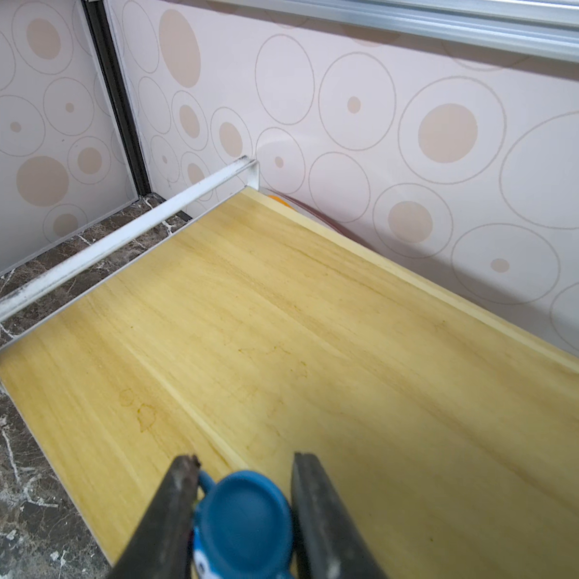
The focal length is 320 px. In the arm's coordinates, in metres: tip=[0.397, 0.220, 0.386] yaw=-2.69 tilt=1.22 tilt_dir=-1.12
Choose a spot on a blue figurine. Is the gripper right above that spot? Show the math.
Blue figurine: pixel (244, 521)
Spot straight below the gripper: (246, 504)
Error right in the picture ≈ -0.001 m
Error up in the picture ≈ -0.013 m
Picture right, in the arm's axes = (cos(yaw), sin(yaw)) = (cos(-2.69), sin(-2.69)) = (-0.900, -0.436)
Picture up, in the arm's axes = (-sin(yaw), cos(yaw)) = (0.436, -0.900)
Move = error right * picture right + error up * picture up = -0.001 * (-0.900, -0.436) + (-0.013) * (0.436, -0.900) = (-0.005, 0.012) m
Goal = tip + move = (0.397, 0.220) + (-0.005, 0.012) = (0.392, 0.232) m
Length of the move = sqrt((-0.005)^2 + 0.012^2) = 0.013 m
Lined up (within 0.02 m)? 0.013 < 0.02, so yes
